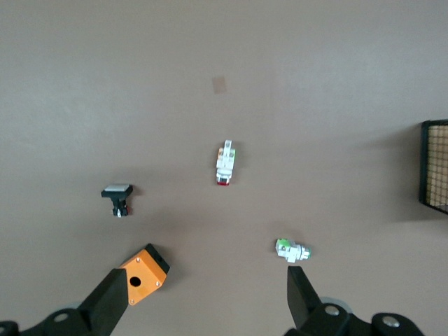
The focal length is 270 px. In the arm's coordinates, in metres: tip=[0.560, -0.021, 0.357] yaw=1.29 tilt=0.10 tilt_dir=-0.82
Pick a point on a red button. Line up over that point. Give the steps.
Red button: pixel (225, 162)
Spot straight below the gripper: (230, 172)
Offset right in the image ≈ -0.010 m
Offset up in the image ≈ 0.019 m
Image right, in the arm's axes = (cos(yaw), sin(yaw)) = (cos(1.29), sin(1.29)) = (0.277, 0.961)
Image up, in the arm's axes = (-sin(yaw), cos(yaw)) = (-0.961, 0.277)
Move = offset right × image right + offset up × image up = -0.010 × (0.277, 0.961) + 0.019 × (-0.961, 0.277) = (-0.021, -0.004) m
Target = tip + move = (0.560, -0.021) + (-0.021, -0.004) = (0.539, -0.025) m
Distance to move = √((-0.021)² + (-0.004)²) = 0.021 m
Lined up before the move (within 0.02 m)? 0.021 ≥ 0.02, so no
